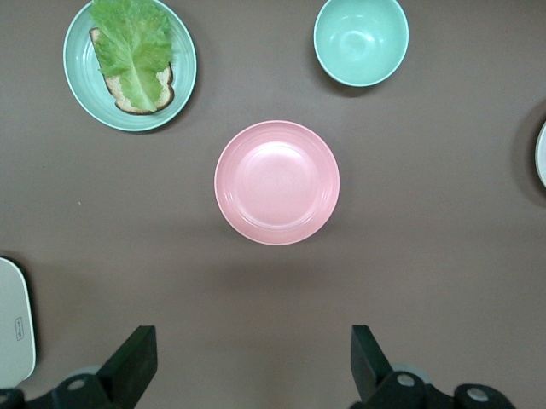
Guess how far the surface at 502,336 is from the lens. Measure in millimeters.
around 585 mm
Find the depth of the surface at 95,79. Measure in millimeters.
around 507 mm
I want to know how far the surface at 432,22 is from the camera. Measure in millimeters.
around 504 mm
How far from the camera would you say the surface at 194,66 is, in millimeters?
around 496 mm
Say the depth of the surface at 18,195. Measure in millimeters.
around 541 mm
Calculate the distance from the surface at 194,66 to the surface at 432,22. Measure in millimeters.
around 371 mm
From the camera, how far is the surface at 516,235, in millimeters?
around 556 mm
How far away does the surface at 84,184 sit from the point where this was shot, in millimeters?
around 539 mm
